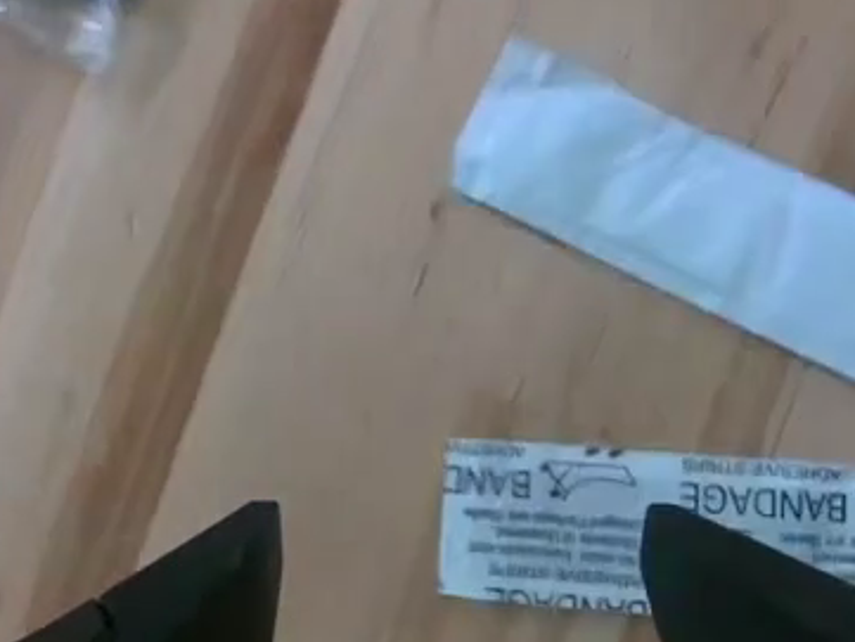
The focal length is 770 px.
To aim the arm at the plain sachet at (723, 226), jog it five centimetres to the right and four centimetres up.
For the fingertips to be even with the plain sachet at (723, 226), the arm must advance four centimetres.
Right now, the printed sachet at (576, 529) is three centimetres from the gripper tips.
